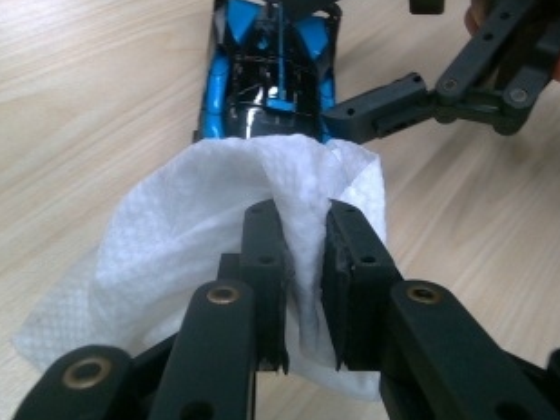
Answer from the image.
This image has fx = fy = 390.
I need to know which of the car near [270, 73] and pixel [307, 180] is farther from the camera. -> The car near [270, 73] is more distant.
Which is the more distant of pixel [379, 364] and pixel [423, 370]? -> That would be pixel [379, 364].
Tell me the distance from the camera to pixel [113, 19]. -> 8 in.
Let me know the depth of pixel [470, 145]. -> Roughly 9 in.
